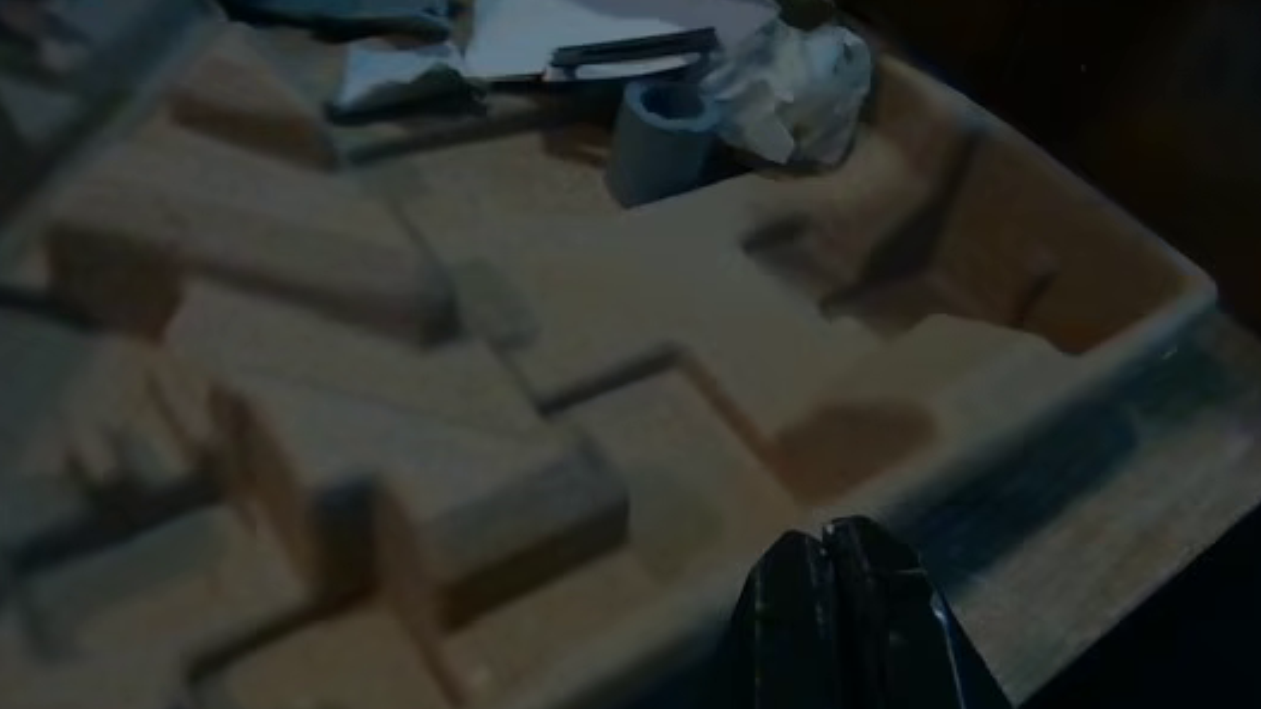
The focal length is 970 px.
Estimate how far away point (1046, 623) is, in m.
0.217
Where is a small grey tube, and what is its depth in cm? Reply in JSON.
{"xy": [662, 140], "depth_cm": 26.5}
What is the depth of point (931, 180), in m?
0.280
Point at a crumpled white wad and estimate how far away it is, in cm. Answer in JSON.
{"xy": [789, 82], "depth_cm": 27.6}
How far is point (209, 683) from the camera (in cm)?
16.1
